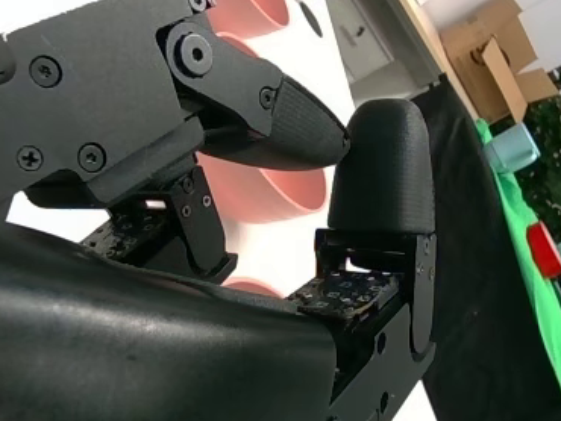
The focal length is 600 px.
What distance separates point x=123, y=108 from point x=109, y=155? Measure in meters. approx 0.007 meters
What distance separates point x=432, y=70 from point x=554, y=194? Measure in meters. approx 1.813 meters
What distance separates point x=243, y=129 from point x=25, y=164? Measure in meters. approx 0.038 meters
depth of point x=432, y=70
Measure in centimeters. Around 206.7 centimeters.
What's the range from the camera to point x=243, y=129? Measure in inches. 4.1 inches from the camera.
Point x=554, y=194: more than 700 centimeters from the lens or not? nope
